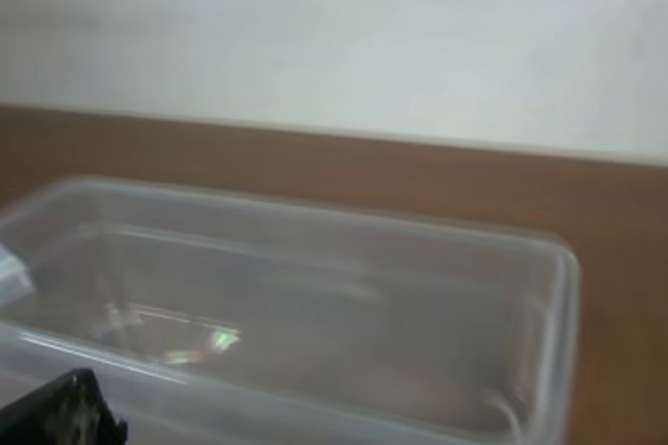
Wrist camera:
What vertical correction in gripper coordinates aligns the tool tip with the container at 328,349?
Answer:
Move 17.1 centimetres down.
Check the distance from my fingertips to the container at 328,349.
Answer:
Estimated at 27.7 centimetres.
